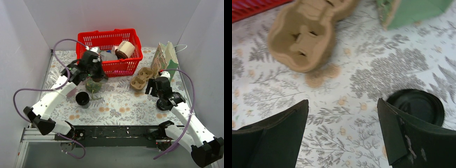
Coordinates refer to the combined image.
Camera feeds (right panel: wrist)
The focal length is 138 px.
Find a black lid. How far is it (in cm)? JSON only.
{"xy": [417, 106], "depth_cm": 24.5}
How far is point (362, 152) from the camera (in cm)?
28.3
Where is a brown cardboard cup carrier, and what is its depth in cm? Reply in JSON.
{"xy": [307, 31], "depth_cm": 26.5}
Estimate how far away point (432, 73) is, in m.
0.260
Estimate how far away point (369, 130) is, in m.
0.280
